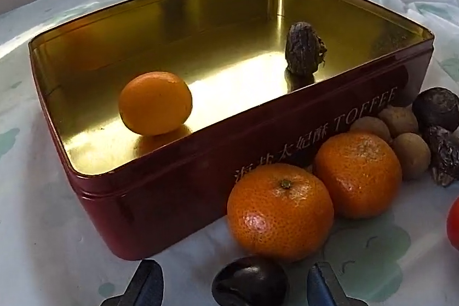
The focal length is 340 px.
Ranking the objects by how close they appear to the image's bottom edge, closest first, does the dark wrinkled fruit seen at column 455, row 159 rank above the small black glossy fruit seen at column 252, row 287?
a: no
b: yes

a

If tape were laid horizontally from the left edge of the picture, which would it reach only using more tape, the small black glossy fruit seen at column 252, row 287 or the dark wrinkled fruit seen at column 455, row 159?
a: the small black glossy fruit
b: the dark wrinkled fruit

b

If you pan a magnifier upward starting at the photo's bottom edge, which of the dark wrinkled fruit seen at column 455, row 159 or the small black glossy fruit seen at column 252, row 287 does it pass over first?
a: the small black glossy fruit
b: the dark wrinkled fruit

a

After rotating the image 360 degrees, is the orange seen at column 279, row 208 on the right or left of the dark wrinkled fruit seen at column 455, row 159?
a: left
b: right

a

